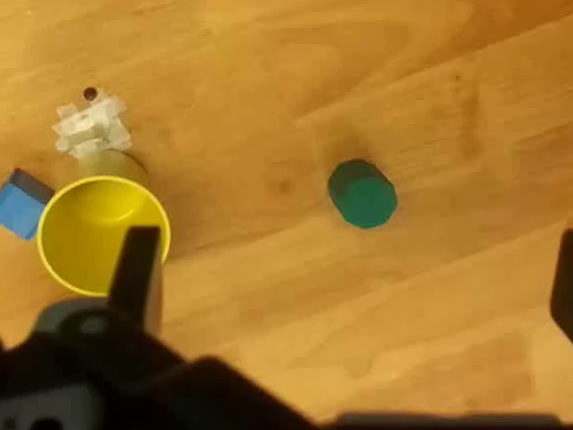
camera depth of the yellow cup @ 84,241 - 47.8 cm
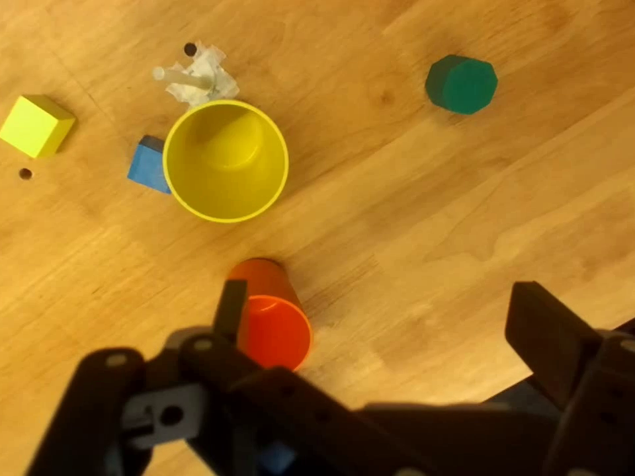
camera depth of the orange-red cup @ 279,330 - 40.2 cm
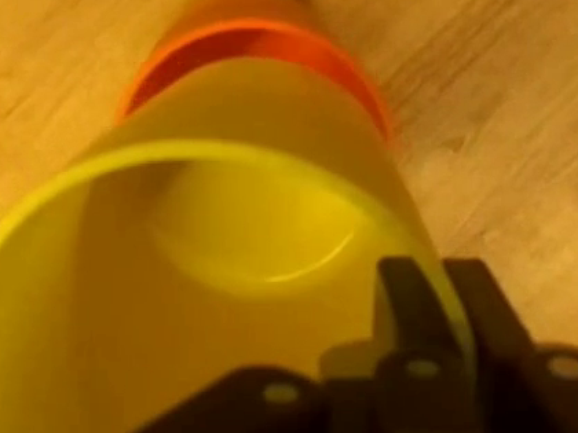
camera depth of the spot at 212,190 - 21.5 cm
